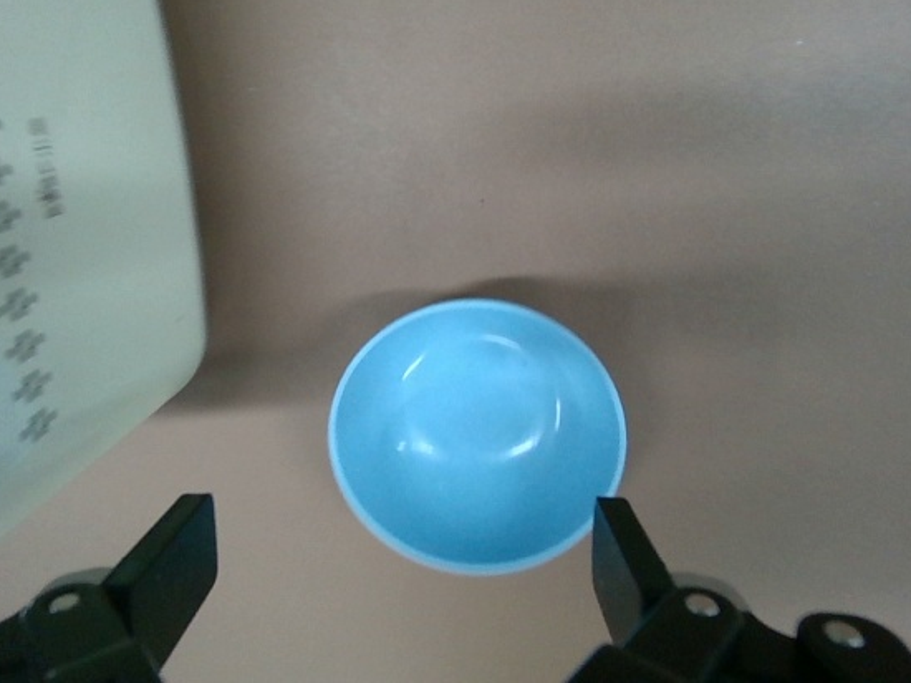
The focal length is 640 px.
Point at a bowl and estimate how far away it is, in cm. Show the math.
Location: (477, 430)
Edges: (400, 553), (552, 320)
Size in pixels = sqrt((552 - 400)**2 + (553 - 320)**2) = 278 px
Actual size ~ 13.0 cm
Distance from the camera = focal length * actual size / size in pixels = 640 * 13.0 / 278 = 29.9 cm
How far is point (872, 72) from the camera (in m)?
0.285
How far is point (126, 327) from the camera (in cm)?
25.0
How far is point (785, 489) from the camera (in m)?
0.334
